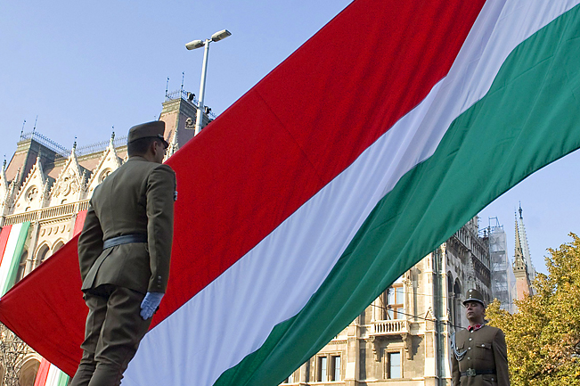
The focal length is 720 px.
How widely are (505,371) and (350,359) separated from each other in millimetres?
31493

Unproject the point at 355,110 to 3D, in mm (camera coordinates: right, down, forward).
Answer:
(484, -617, 5360)

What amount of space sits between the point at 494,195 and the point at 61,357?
3554 millimetres

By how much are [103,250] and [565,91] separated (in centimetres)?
312

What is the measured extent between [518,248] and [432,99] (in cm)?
6773

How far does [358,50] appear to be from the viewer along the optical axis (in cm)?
556

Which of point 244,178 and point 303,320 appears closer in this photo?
point 303,320

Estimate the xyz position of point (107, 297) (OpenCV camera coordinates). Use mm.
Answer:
(-1146, 654, 4569)

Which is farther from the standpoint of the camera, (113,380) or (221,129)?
(221,129)

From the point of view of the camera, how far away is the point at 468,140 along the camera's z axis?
4757 mm

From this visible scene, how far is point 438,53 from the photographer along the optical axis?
517cm

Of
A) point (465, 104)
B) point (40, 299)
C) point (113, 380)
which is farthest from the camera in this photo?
point (40, 299)

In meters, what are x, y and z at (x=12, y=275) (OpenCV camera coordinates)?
(-17.99, 5.30, 47.21)

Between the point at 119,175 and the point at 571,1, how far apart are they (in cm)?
324

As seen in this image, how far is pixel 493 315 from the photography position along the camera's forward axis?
23854mm

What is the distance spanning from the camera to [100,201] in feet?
16.2

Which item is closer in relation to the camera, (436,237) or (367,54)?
(436,237)

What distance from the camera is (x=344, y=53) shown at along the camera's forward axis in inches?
221

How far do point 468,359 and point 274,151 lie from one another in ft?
11.9

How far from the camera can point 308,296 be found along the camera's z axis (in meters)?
4.89

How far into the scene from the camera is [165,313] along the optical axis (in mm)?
5643

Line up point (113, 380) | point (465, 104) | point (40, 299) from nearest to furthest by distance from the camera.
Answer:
1. point (113, 380)
2. point (465, 104)
3. point (40, 299)

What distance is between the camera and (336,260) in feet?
16.1
